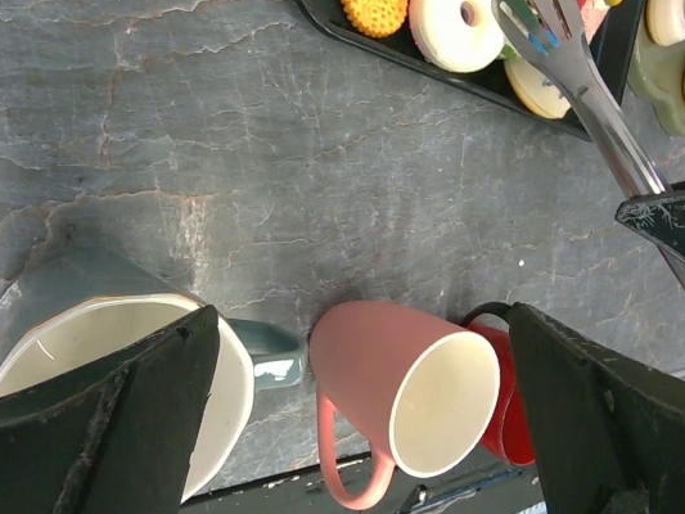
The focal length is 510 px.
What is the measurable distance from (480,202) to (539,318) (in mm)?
290

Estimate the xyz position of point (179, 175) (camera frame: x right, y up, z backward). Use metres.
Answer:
(-0.086, 0.043, -0.268)

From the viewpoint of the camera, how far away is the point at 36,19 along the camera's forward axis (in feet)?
0.73

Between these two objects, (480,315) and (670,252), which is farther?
(480,315)

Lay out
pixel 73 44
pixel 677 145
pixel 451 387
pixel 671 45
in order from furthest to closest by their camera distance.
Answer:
pixel 677 145, pixel 671 45, pixel 451 387, pixel 73 44

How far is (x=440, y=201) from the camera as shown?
0.38m

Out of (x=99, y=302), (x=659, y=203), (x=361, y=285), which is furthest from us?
(x=361, y=285)

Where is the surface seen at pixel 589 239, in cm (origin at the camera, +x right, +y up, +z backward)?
(25.3, 1.8, -50.2)

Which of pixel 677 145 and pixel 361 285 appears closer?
pixel 361 285

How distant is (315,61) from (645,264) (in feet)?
1.61

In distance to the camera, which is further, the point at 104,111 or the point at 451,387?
the point at 451,387

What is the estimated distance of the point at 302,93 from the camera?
0.975ft

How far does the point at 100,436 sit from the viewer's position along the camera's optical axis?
3.45 inches

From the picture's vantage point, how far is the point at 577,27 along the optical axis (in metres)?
0.28

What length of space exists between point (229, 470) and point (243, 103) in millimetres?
225

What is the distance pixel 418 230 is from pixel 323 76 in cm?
13.0

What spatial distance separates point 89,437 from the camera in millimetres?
84

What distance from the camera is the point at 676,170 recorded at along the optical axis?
0.58 meters

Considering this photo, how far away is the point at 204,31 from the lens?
10.24 inches

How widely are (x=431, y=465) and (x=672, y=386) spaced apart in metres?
0.21

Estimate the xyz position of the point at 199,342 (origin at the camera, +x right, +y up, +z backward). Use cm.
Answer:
(-3.8, -2.3, -13.5)

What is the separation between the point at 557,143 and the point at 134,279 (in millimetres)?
383

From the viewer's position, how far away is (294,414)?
13.46 inches
